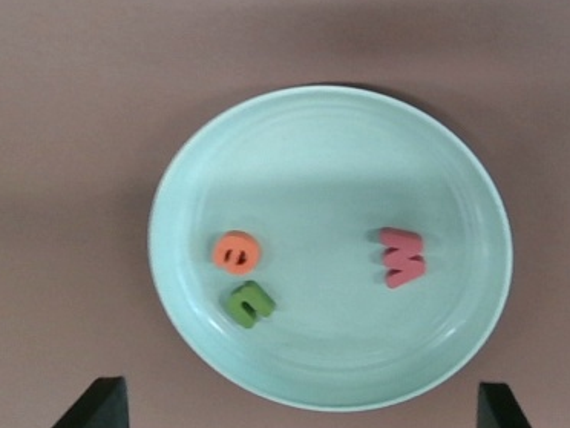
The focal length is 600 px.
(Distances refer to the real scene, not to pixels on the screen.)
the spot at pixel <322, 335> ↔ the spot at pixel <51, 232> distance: 7.0 inches
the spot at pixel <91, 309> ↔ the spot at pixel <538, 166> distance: 11.4 inches
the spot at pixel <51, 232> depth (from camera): 15.0 inches
